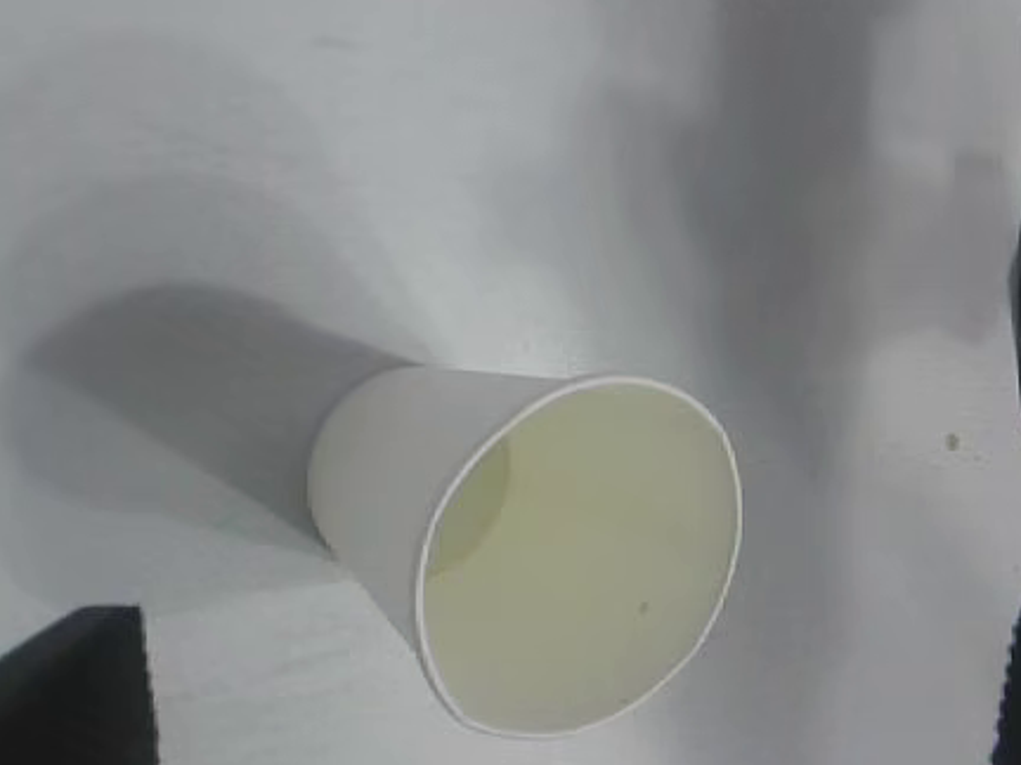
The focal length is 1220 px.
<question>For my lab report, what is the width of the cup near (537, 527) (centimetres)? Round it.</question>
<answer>8</answer>
